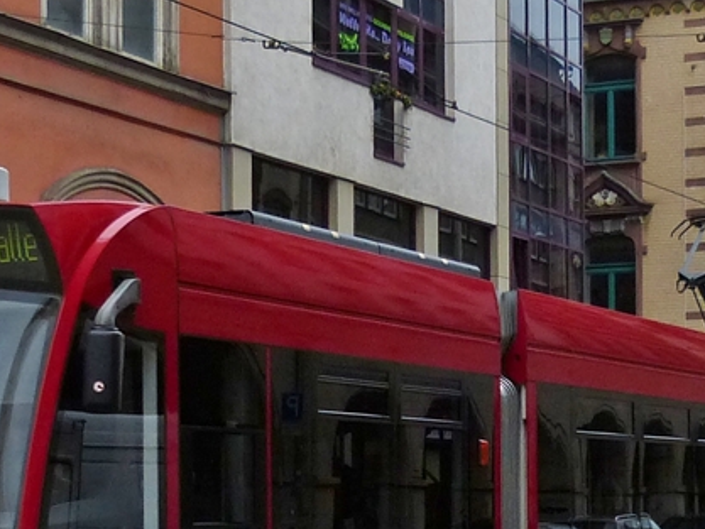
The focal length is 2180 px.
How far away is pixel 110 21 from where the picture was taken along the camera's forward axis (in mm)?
22481

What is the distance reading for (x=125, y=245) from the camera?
32.9 feet

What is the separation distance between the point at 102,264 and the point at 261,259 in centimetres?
160

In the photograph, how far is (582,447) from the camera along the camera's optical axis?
618 inches

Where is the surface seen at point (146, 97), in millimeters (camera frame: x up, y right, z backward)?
(1772, -2181, -22971)

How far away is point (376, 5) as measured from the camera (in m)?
28.2

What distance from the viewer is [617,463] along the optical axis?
53.6ft

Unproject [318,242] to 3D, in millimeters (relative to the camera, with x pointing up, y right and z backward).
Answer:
(123, -189, -12162)

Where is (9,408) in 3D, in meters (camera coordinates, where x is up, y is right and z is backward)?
(-0.63, -1.51, -9.52)

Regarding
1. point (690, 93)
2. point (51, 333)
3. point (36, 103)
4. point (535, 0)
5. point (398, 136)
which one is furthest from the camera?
point (690, 93)

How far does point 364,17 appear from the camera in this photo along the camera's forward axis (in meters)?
27.9

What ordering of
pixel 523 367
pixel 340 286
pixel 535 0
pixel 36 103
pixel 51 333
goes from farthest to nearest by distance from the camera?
pixel 535 0 > pixel 36 103 > pixel 523 367 > pixel 340 286 > pixel 51 333

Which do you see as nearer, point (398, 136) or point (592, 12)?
point (398, 136)

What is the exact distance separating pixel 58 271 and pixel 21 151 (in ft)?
36.7

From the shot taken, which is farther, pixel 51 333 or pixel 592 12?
pixel 592 12

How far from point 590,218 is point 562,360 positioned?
2771 centimetres

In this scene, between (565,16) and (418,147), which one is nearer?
(418,147)

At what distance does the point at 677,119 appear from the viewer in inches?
1661

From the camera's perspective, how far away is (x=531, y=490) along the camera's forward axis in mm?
14662

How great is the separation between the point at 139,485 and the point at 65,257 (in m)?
1.12

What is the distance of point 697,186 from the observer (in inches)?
1655

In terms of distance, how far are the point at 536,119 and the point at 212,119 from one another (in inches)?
408

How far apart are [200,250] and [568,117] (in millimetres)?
24984
